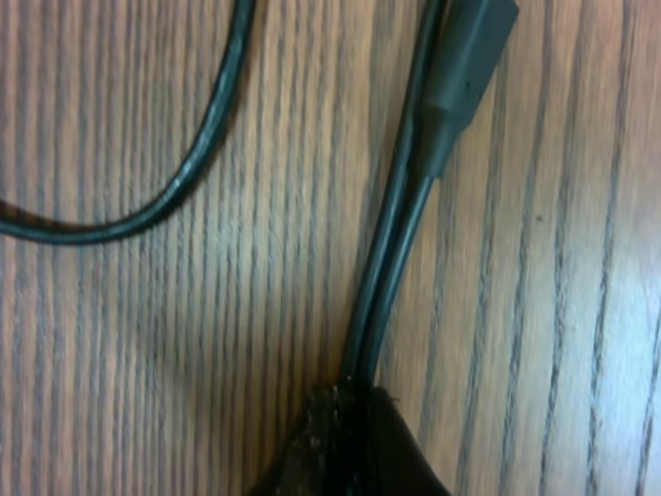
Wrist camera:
**Question:** Compute the depth of pixel [437, 283] in camera coordinates. Report lengths in cm. Tell me briefly.
**Answer:** The depth at pixel [437, 283] is 9.5 cm.

**Question:** Please report the distance between the lens and pixel [109, 386]. Report lengths in cm. Tell me briefly.
**Answer:** The distance from the camera to pixel [109, 386] is 10.4 cm.

**Question:** So how far away from us is pixel [285, 39] in this picture? Report lengths in cm. Tell me briefly.
**Answer:** Pixel [285, 39] sits 9.6 cm from the camera.

**Question:** Depth estimate for pixel [291, 430], please. Report lengths in cm. Tell me briefly.
**Answer:** Looking through the camera, pixel [291, 430] is about 9.9 cm away.

**Question:** What distance is pixel [72, 146] from the camera at? Report lengths in cm. Tell me briefly.
**Answer:** Pixel [72, 146] appears at a camera distance of 10.1 cm.

**Question:** At what distance from the camera does pixel [642, 279] appear? Report lengths in cm. Answer in a sentence.
**Answer:** Seen from the camera, pixel [642, 279] lies at a depth of 9.0 cm.

**Question:** Can you measure pixel [72, 146] to pixel [291, 430]? Report lengths in cm. Answer in a sentence.
**Answer:** The segment joining pixel [72, 146] and pixel [291, 430] has a length of 7.9 cm.

